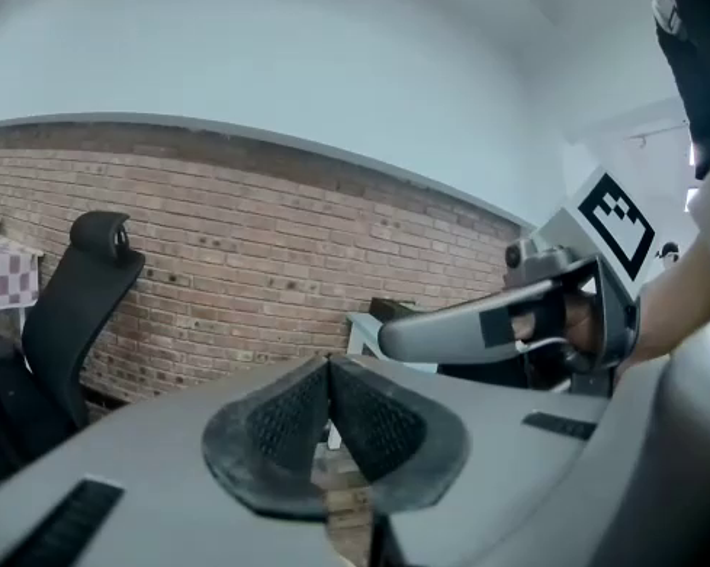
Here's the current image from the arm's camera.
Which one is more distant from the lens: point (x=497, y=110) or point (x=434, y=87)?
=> Point (x=497, y=110) is the farther one.
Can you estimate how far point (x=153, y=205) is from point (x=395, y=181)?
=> Somewhere around 112.0 centimeters.
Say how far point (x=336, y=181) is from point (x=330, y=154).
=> Estimated: 12.9 centimeters.
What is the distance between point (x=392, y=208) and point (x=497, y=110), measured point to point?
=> I get 103.0 centimeters.
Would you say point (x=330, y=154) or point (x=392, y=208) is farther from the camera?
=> The farther one is point (x=392, y=208).
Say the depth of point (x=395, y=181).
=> Point (x=395, y=181) sits about 100.9 centimeters away.
